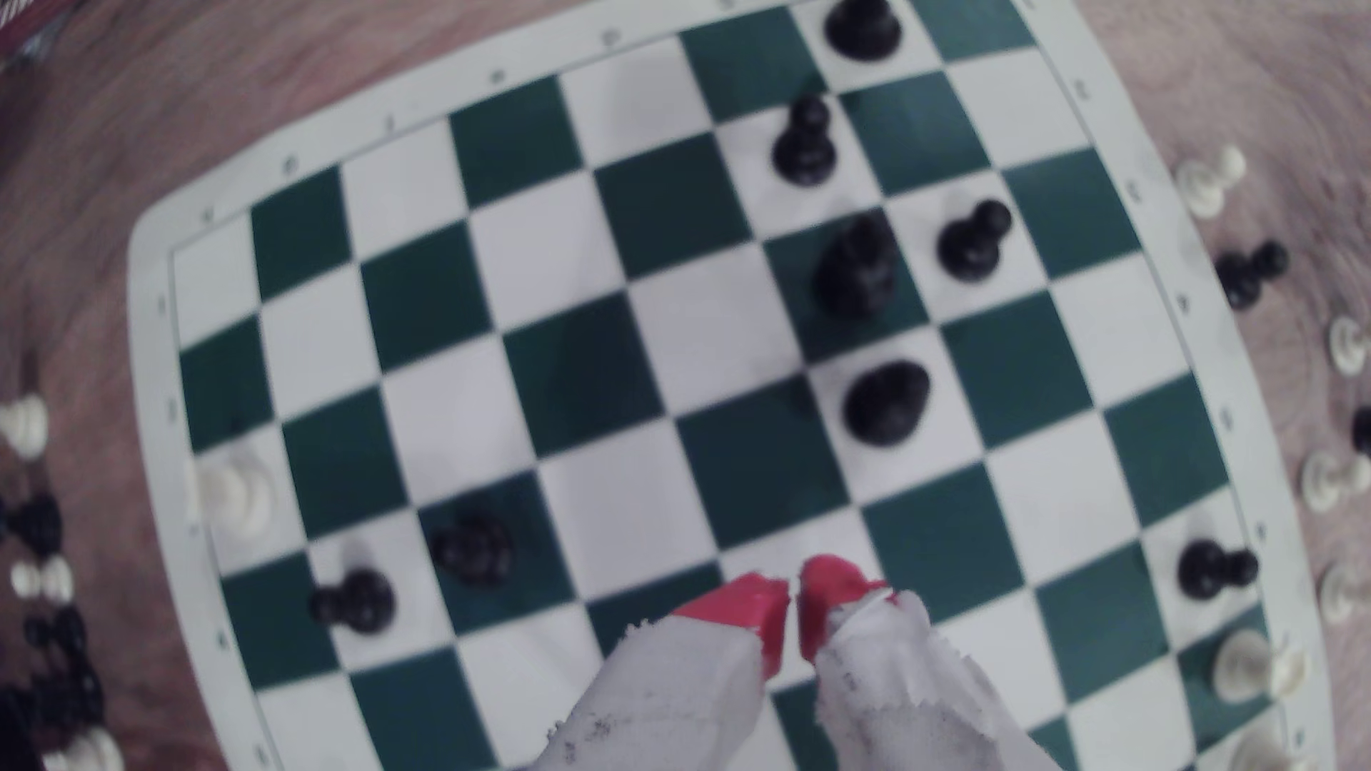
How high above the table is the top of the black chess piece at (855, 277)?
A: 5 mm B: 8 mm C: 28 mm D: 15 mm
C
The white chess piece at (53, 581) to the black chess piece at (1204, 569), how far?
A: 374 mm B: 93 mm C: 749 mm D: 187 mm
A
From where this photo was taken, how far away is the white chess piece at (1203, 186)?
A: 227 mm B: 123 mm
A
